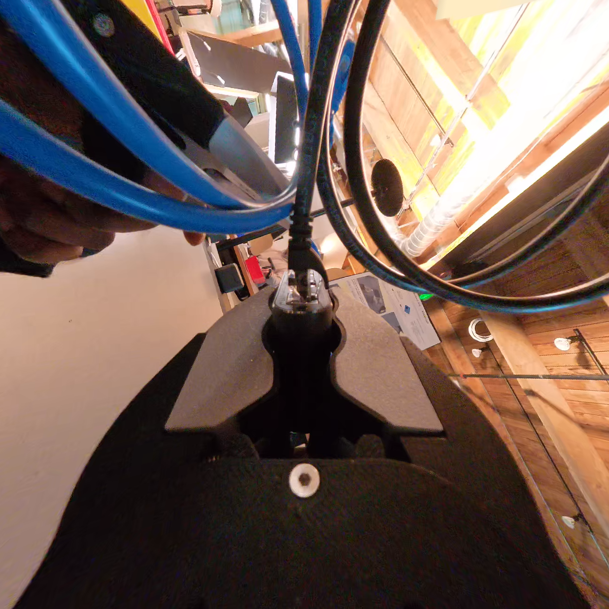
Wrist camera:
Distance of point (524, 204) from camera < 1 meter? Reply YES or NO.
Answer: NO.
How far from the camera would you say point (143, 265) is (m)? A rough figure will do.
Answer: About 0.3 meters.
Find the distance between point (551, 454) and the camera. Use m. A rough figure will do.
Answer: About 3.3 meters.
Pick the nearer of point (383, 67) and point (470, 435).
Answer: Point (470, 435).
For point (481, 241) and point (370, 41), how much farther from the camera is the first (m)? A rough figure will do.
Answer: About 2.2 meters.
